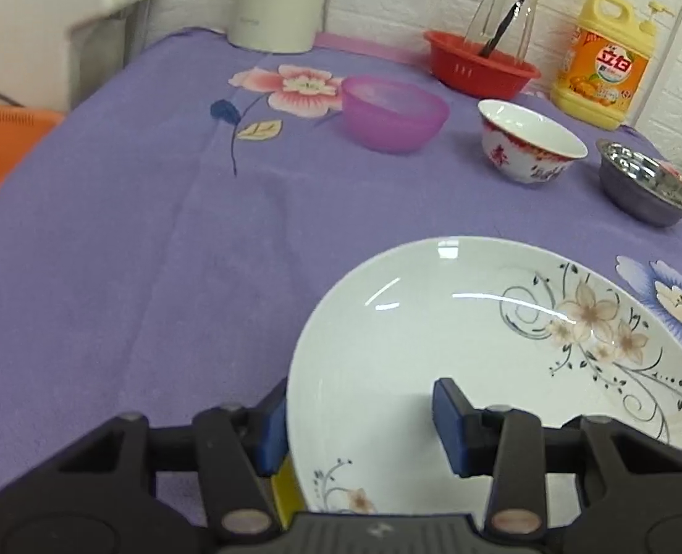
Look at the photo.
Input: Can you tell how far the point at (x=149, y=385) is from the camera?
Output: 18.0 cm
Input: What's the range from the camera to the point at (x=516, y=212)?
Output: 35.6 cm
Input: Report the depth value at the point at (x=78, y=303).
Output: 20.1 cm
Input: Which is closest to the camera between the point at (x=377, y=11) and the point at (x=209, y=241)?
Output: The point at (x=209, y=241)
